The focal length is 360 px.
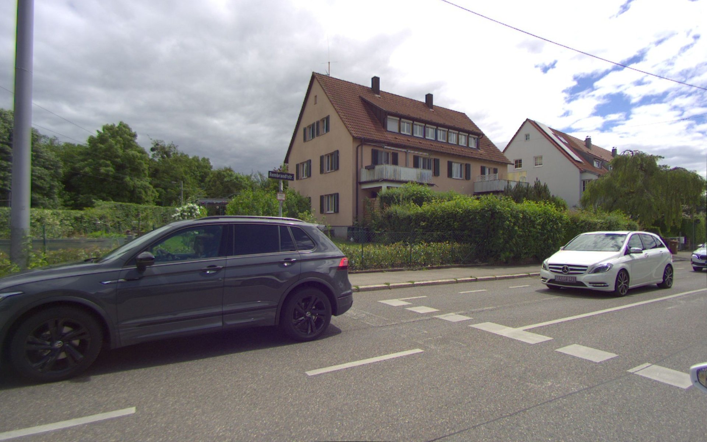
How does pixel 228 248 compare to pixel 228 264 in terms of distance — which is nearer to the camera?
pixel 228 264

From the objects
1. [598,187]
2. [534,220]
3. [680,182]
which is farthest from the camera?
[598,187]

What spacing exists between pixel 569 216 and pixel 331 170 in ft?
48.9

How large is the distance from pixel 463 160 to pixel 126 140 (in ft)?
199

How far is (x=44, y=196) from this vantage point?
49133mm

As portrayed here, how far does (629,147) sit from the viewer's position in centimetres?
2623

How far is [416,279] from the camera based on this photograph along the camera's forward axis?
10.4 meters

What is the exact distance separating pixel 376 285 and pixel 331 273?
4.83 metres

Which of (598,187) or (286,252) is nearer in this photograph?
(286,252)

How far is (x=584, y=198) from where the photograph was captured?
29.7 meters

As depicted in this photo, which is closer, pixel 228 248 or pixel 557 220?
pixel 228 248

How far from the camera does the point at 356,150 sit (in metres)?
24.1

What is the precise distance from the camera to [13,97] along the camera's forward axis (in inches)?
295

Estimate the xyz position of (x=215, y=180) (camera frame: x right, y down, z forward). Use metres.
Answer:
(-17.24, -5.05, 44.50)

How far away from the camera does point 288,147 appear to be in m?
31.6

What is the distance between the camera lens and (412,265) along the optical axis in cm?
1313

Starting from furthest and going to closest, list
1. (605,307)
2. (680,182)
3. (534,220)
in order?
1. (680,182)
2. (534,220)
3. (605,307)

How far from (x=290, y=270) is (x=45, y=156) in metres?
63.3

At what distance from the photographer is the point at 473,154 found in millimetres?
30396

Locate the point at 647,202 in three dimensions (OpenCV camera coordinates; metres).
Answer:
(19.17, -1.37, 23.82)

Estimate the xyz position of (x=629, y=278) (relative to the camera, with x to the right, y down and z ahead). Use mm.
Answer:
(6795, 1316, 9021)

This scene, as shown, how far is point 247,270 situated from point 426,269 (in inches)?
342

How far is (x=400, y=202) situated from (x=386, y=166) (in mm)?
4172
